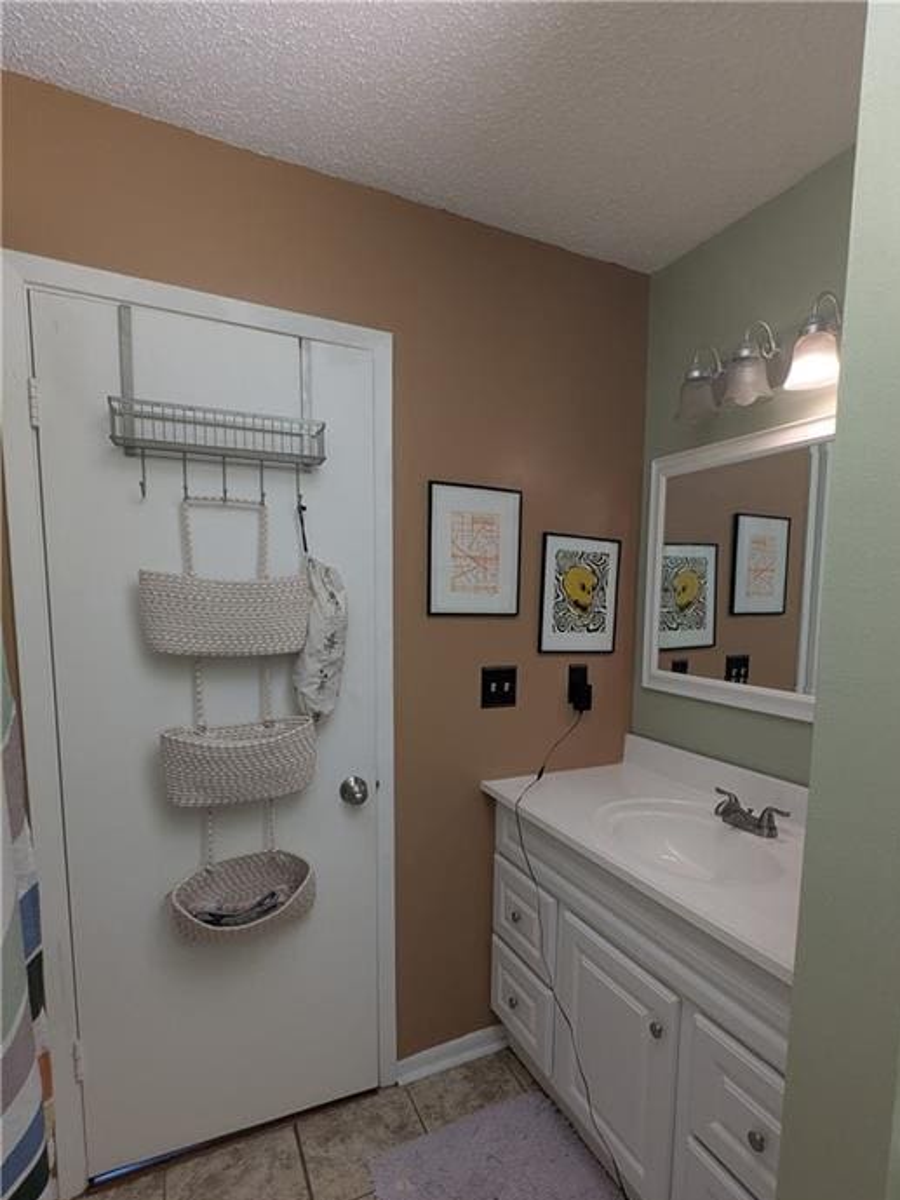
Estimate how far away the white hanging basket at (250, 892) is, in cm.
158.7
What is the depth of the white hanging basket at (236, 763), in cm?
145.2
